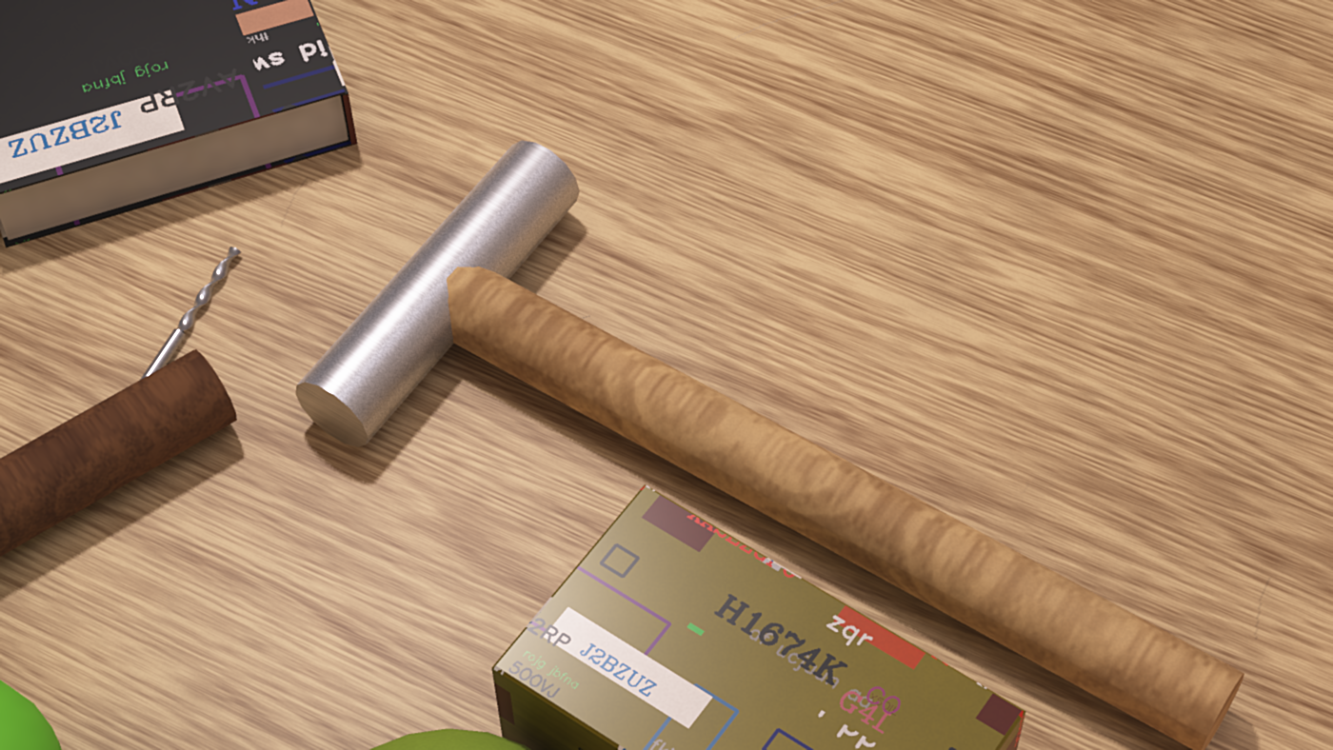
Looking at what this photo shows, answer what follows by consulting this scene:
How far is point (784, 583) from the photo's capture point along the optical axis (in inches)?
24.45

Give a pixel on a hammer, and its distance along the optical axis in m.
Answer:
[734,450], 0.705 m

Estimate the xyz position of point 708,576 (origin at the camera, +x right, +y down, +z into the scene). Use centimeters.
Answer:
(1.1, 5.1, 62.2)

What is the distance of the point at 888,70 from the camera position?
2.684ft

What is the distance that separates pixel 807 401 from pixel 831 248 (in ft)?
0.193

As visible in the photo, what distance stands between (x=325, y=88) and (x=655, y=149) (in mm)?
108

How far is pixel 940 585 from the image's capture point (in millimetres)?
684

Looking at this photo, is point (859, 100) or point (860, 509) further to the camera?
point (859, 100)

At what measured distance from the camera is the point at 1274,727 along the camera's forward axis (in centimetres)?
67.9

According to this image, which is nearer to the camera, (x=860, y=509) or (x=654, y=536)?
(x=654, y=536)

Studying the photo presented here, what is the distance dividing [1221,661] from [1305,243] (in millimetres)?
167

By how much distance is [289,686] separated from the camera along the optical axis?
0.690m

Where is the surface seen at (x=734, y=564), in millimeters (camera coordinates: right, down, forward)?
(17, 48, 624)

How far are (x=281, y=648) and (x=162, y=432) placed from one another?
0.074m

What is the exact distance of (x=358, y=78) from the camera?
0.819m

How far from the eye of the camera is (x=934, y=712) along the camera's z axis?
600 mm

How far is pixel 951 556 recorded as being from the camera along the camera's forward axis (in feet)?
2.240

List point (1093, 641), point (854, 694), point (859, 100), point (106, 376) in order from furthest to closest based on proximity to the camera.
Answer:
point (859, 100) > point (106, 376) > point (1093, 641) > point (854, 694)
